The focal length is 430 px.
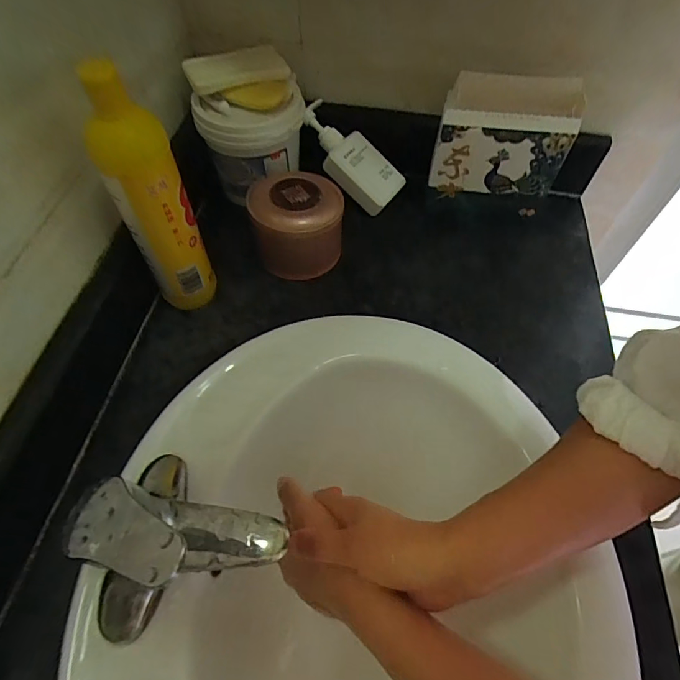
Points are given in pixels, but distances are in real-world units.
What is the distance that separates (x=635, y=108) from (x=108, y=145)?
575 mm

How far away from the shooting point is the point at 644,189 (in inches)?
24.79

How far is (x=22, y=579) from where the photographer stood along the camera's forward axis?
33.2 centimetres

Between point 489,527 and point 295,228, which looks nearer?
point 489,527

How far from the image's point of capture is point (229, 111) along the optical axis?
483 millimetres

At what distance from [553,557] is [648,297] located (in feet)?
2.761

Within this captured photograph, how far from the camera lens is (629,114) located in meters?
0.519

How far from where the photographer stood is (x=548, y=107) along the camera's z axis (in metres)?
0.479

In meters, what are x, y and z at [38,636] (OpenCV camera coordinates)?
(-0.216, 0.212, 0.310)

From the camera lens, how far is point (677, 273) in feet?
2.690

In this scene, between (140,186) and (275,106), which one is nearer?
(140,186)

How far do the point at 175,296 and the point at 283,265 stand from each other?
0.118m

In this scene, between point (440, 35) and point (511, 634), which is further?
point (440, 35)

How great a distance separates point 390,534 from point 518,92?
0.458m

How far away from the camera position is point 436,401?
434 mm

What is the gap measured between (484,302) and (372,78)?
311 mm

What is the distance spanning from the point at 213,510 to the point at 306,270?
27.6 cm

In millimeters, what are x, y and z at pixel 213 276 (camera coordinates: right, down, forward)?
(-138, -69, 474)

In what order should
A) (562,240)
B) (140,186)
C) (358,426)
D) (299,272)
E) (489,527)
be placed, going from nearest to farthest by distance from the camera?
(489,527) < (140,186) < (358,426) < (299,272) < (562,240)

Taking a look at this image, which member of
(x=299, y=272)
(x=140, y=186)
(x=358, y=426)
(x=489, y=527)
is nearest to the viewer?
(x=489, y=527)

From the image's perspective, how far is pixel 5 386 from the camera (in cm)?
32.1

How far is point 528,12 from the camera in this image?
471 mm

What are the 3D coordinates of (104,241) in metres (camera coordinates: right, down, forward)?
(-0.221, -0.093, 0.407)
